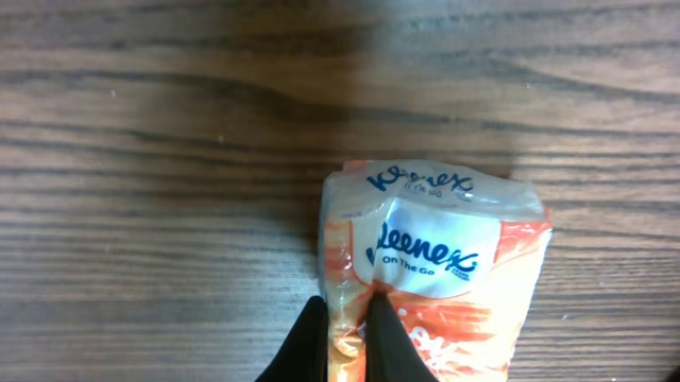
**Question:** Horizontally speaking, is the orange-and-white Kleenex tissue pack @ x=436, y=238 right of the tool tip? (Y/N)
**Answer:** Y

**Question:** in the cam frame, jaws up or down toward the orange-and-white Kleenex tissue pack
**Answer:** up

